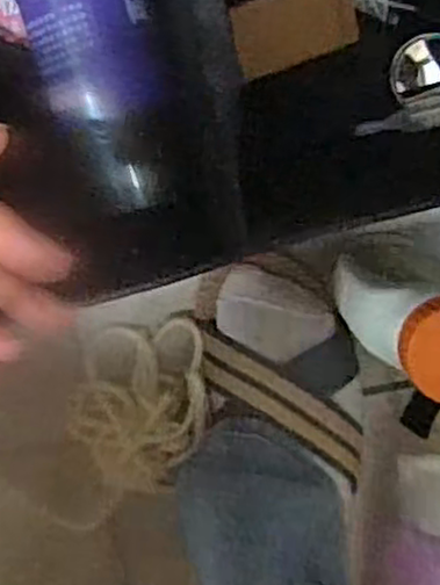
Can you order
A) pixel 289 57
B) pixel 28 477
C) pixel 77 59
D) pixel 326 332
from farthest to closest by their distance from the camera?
pixel 28 477 → pixel 326 332 → pixel 289 57 → pixel 77 59

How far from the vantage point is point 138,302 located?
536mm

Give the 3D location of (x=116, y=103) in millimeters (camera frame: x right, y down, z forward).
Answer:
(-52, -96, 405)

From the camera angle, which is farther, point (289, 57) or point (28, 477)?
point (28, 477)

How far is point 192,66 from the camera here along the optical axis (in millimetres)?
418

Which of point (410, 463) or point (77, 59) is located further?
point (410, 463)

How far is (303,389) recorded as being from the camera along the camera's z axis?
1.781ft

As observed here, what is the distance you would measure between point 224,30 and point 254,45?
18 millimetres

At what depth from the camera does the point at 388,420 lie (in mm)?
569

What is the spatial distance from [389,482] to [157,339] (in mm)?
174

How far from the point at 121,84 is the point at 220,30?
0.199ft

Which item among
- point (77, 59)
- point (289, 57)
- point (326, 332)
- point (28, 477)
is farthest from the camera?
point (28, 477)

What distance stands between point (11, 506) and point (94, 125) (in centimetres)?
31.7

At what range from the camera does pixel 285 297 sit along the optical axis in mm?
537

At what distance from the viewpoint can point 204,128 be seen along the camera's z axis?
0.436m

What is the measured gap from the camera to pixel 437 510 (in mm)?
545

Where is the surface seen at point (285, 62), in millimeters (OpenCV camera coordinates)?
(35, -124, 431)

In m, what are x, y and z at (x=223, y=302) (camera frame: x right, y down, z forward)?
(0.002, 0.005, 0.537)

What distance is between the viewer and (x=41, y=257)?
0.222m

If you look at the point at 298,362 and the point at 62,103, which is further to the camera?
the point at 298,362

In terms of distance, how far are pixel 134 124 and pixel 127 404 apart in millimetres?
212

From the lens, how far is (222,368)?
1.767 feet

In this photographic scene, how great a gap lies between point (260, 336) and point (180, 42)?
0.683 feet
